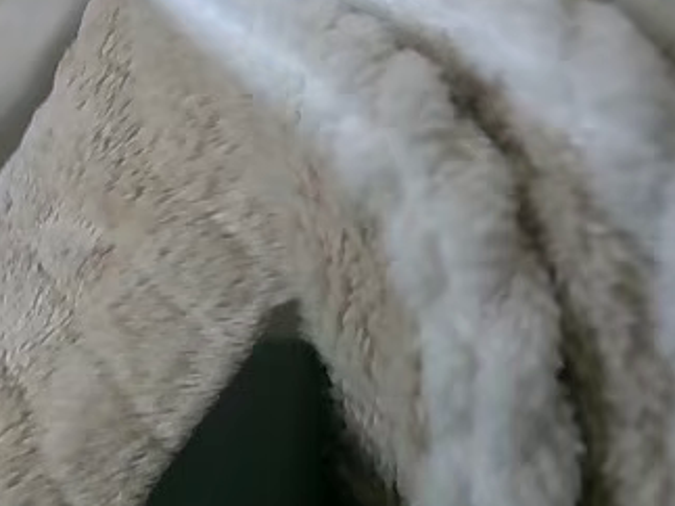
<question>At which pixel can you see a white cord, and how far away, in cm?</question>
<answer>I'd need a view that shows the white cord, and this one doesn't.</answer>
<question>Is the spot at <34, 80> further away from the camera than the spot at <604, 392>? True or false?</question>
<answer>true</answer>
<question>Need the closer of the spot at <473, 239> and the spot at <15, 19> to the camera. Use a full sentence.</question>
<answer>Between the spot at <473, 239> and the spot at <15, 19>, the one more in the foreground is the spot at <473, 239>.</answer>
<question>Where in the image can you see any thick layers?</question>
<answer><515, 147></answer>
